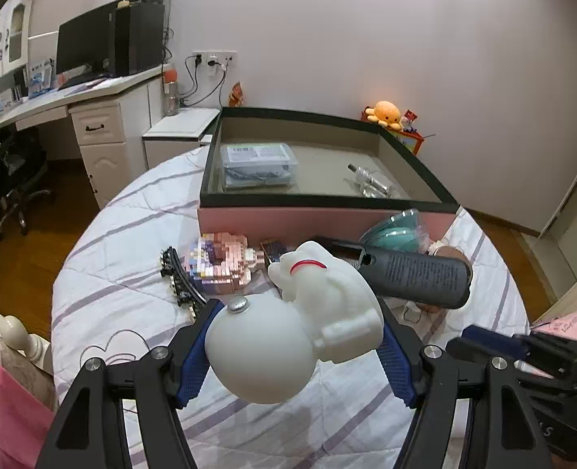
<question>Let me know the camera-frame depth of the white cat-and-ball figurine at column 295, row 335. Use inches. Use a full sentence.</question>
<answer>From the lens, the white cat-and-ball figurine at column 295, row 335 is about 3.1 inches away.</answer>
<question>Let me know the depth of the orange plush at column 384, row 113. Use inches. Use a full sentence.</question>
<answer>From the lens, the orange plush at column 384, row 113 is about 42.6 inches away.</answer>
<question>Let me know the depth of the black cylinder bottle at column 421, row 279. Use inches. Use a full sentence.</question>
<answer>From the lens, the black cylinder bottle at column 421, row 279 is about 6.7 inches away.</answer>
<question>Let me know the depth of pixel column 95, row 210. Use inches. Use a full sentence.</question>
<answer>From the lens, pixel column 95, row 210 is about 45.7 inches away.</answer>
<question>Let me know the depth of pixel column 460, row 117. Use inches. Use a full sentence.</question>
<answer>From the lens, pixel column 460, row 117 is about 47.7 inches away.</answer>
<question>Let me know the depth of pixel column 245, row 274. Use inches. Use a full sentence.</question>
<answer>From the lens, pixel column 245, row 274 is about 7.5 inches away.</answer>
